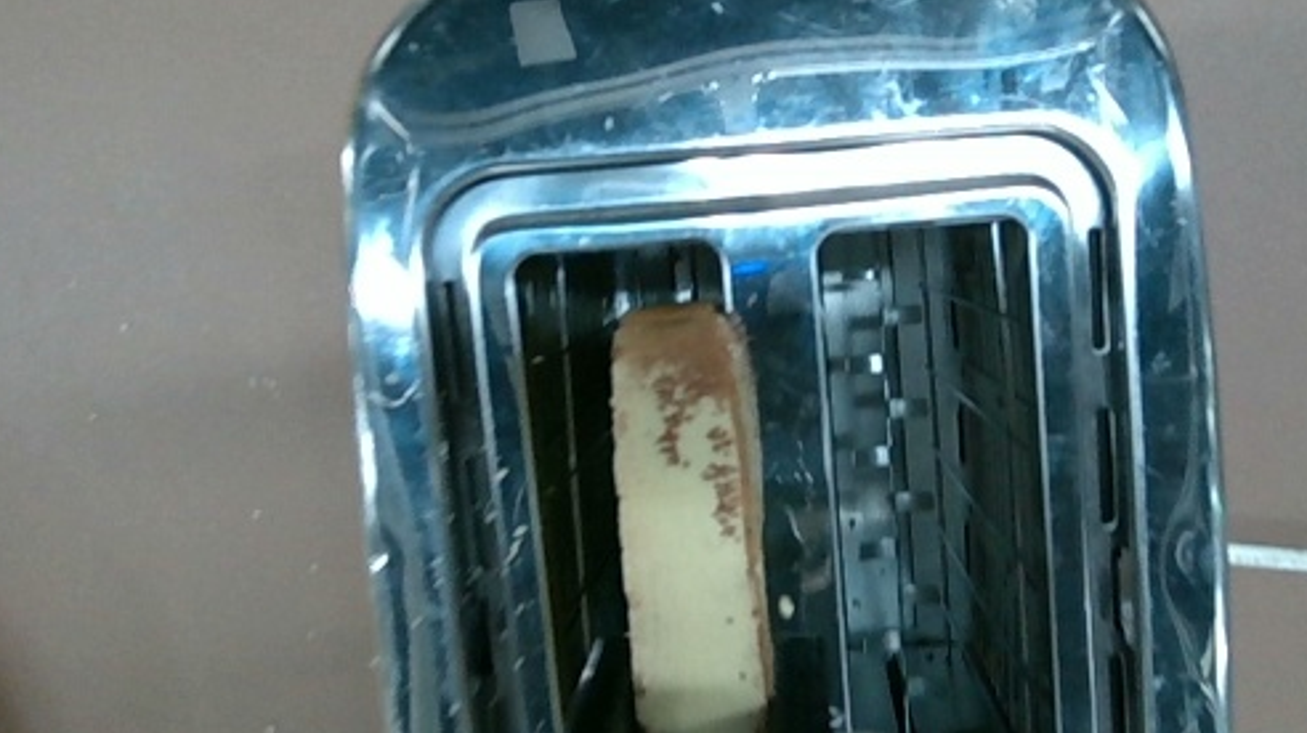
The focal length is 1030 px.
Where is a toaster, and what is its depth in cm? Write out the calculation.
Pixel: (883, 128)
Endpoints: (360, 420), (1212, 381)
Size in the image = sqrt((1212 - 360)^2 + (420 - 381)^2) = 853 px
Real size: about 14.7 cm
Distance from the camera = focal length * real size / size in the image = 1030 * 14.7 / 853 = 17.8 cm
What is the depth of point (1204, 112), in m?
0.346
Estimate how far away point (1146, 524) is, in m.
0.179
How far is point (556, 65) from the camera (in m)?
0.170
